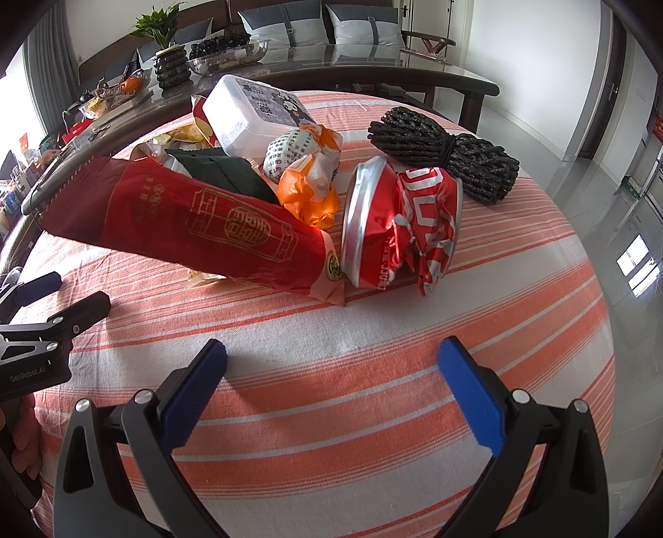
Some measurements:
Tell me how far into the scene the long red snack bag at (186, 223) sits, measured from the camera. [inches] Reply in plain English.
About 2.7 in.
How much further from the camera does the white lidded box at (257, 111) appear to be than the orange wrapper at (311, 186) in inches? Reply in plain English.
Estimated 0.9 in.
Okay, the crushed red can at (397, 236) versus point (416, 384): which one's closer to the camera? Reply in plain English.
The crushed red can at (397, 236) sits closer.
